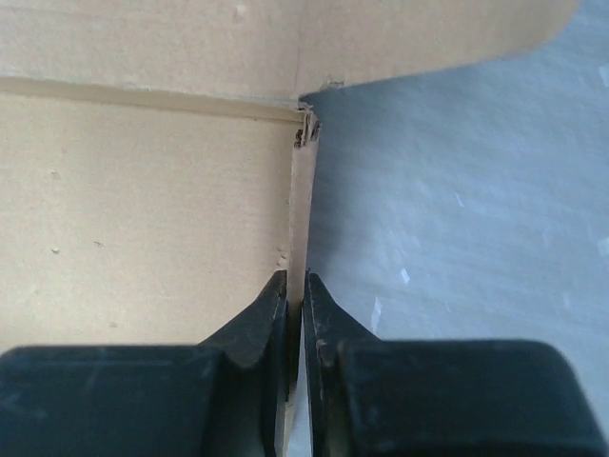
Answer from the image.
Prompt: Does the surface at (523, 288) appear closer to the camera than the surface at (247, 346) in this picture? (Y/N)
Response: N

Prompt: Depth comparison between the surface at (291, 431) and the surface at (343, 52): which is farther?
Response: The surface at (291, 431)

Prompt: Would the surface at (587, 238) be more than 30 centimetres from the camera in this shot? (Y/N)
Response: N

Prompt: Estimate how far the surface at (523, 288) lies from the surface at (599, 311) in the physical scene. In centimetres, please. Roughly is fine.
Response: Roughly 4 centimetres

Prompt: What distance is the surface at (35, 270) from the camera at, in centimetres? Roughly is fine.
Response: Roughly 18 centimetres

